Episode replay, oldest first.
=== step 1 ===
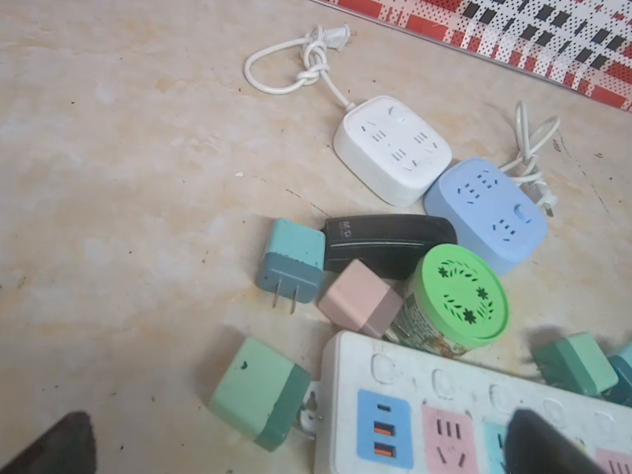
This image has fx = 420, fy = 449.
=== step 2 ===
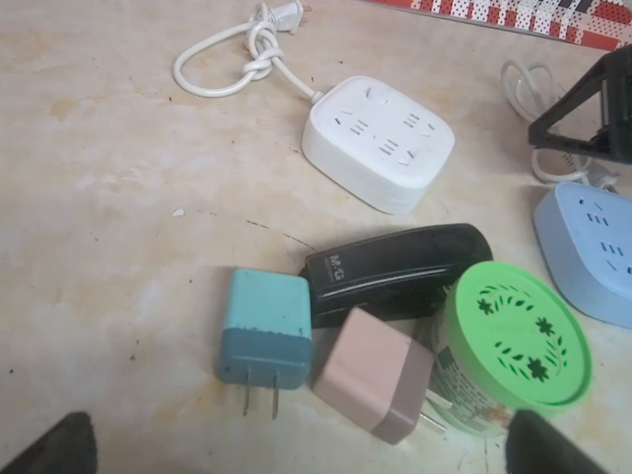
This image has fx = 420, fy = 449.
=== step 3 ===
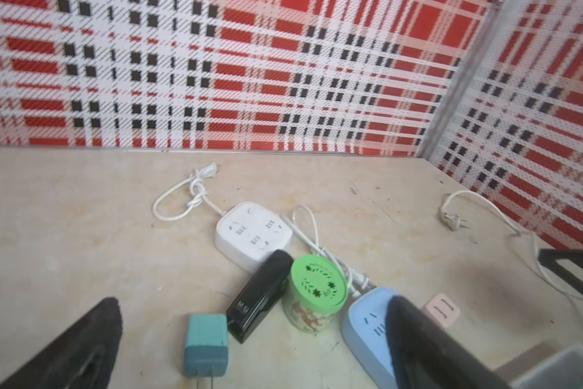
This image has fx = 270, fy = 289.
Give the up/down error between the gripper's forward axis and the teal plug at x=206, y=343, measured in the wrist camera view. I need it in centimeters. Approximately 17.4 cm down.
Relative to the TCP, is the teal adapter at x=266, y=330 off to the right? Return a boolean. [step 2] false
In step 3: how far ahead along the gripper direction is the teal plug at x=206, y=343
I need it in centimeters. 9.6 cm from the fingertips.
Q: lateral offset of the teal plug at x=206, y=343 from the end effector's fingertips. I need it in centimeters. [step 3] Just about 4.2 cm to the left.
